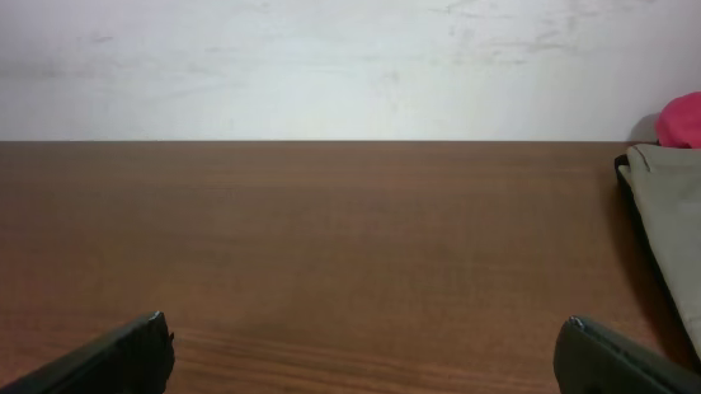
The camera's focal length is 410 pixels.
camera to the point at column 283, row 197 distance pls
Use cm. 51.3
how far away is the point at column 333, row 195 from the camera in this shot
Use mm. 509
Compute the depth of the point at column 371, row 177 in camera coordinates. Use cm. 54.0
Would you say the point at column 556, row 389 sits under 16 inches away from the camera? Yep.
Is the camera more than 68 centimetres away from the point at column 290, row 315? Nope.
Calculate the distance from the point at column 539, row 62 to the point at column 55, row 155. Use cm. 78.0
